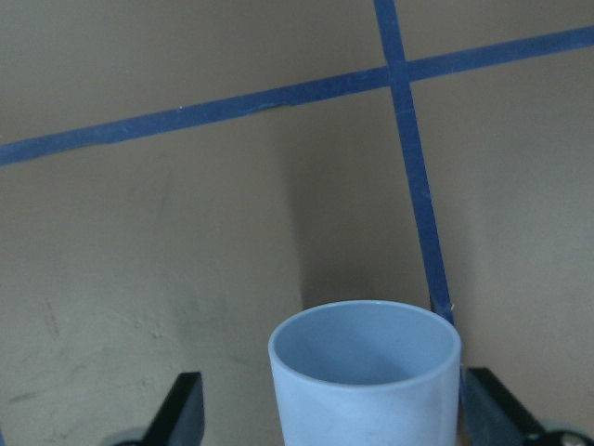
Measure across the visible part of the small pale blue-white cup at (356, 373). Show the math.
True span ≈ 7.1 cm
Endpoints: (273, 373), (458, 373)
Apparent span = 458 − 273 = 185 px
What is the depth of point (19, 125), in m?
0.203
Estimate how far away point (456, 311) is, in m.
0.223
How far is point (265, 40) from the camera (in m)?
0.205
